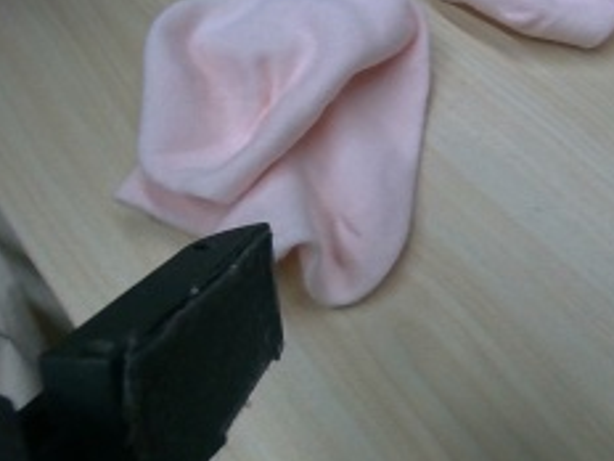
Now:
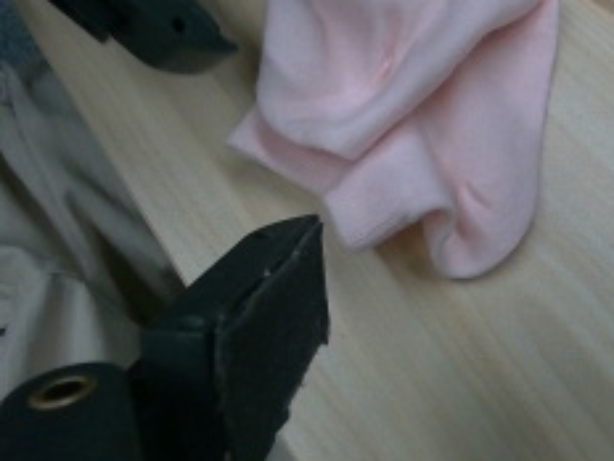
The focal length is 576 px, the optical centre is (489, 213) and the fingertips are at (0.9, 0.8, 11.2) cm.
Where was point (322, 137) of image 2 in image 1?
[197, 184]
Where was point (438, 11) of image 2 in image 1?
[308, 58]
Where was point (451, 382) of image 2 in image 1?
[332, 405]
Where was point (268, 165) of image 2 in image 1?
[155, 215]
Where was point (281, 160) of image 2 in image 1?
[166, 209]
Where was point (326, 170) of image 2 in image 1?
[207, 215]
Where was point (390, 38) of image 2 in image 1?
[265, 86]
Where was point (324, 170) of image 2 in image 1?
[205, 216]
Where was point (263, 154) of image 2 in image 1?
[149, 205]
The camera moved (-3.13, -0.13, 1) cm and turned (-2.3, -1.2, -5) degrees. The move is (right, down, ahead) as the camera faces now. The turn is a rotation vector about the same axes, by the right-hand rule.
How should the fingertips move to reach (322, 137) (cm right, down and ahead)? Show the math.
Same point in image 1: (197, 184)
Lens distortion: small
With the camera's turn undone = (197, 184) rotated by (2.3, 1.2, 5) degrees = (216, 137)
Disparity in x = 216 - 322 = -106 px
Pixels from centre = 216 - 489 = -273 px
Depth = (focal length · move right - pixels from centre · move ahead) / disparity = (576 · (-3.13) - (-273) · 1) / (-106) = (-1802.88 - (-273)) / (-106) = -1529.88 / (-106) = 14.4 cm
Right of the camera = (x - centre x) · depth / focal length = (322 - 489) · 14.4 / 576 = -4.2 cm
Down from the camera = (y - centre y) · depth / focal length = (137 - 213) · 14.4 / 576 = -1.9 cm
Offset = (right, down, depth) - fingertips = (-4.2, -1.9, 14.4) - (0.9, 0.8, 11.2) = (-5.1, -2.7, 3.2) cm
Between the fingers? no
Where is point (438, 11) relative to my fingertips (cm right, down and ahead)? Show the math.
Same point in image 1: (308, 58)
Lens distortion: small
With the camera's turn undone = (308, 58) rotated by (2.3, 1.2, 5) degrees = (334, 19)
Disparity in x = 334 - 438 = -104 px
Pixels from centre = 334 - 489 = -155 px
Depth = (focal length · move right - pixels from centre · move ahead) / disparity = (576 · (-3.13) - (-155) · 1) / (-104) = (-1802.88 - (-155)) / (-104) = -1647.88 / (-104) = 15.8 cm
Right of the camera = (x - centre x) · depth / focal length = (438 - 489) · 15.8 / 576 = -1.4 cm
Down from the camera = (y - centre y) · depth / focal length = (11 - 213) · 15.8 / 576 = -5.5 cm
Offset = (right, down, depth) - fingertips = (-1.4, -5.5, 15.8) - (0.9, 0.8, 11.2) = (-2.3, -6.3, 4.6) cm
Between the fingers? no
